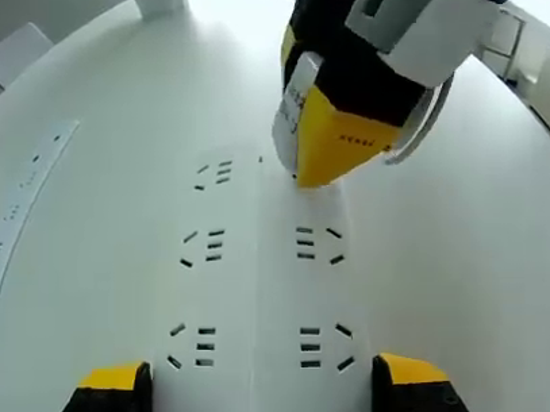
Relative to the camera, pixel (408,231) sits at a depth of 158 mm.
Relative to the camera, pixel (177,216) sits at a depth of 171 mm.
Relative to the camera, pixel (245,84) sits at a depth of 269 mm.
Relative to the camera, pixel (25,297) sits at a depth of 135 mm.
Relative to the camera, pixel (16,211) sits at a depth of 187 mm.
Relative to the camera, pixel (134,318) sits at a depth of 131 mm.
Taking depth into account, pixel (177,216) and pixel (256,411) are 126 mm apart.
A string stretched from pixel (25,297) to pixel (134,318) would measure 100 mm.
